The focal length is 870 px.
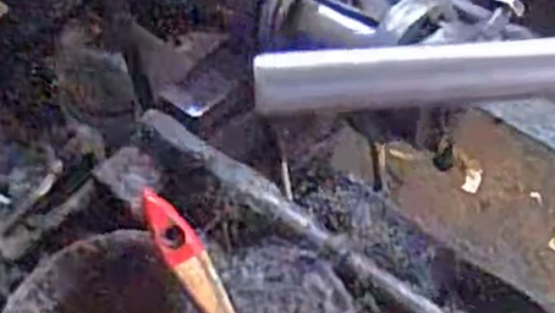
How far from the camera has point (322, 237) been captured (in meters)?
0.477

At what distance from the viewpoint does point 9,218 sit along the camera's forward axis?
563 mm

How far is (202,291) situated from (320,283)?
6.4 cm

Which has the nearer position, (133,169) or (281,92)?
(281,92)

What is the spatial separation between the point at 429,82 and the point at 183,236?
0.205m

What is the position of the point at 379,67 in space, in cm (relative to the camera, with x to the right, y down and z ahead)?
(3.1, -2.6, 26.1)

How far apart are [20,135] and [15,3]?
0.386 feet

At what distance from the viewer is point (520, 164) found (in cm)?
130.3

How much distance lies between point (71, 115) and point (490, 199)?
75.4 centimetres

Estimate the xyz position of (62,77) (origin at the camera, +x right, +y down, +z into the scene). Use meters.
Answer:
(-0.175, -0.064, 0.740)

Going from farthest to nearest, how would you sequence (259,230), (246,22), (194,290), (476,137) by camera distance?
(476,137)
(246,22)
(259,230)
(194,290)

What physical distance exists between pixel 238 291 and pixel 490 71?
251 mm

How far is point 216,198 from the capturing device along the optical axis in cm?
50.0

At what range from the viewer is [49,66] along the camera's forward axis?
29.06 inches

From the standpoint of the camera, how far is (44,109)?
0.756 metres

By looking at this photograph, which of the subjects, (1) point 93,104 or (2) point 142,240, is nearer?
(2) point 142,240

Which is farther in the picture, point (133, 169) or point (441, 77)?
point (133, 169)

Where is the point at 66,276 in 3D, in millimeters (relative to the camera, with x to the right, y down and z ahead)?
(-121, 69, 509)

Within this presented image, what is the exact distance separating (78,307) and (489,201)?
91.2 centimetres

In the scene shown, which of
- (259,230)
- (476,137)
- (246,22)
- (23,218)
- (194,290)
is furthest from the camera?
(476,137)

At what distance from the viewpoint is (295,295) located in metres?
0.459

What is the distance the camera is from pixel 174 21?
27.16 inches

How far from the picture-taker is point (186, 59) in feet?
2.318
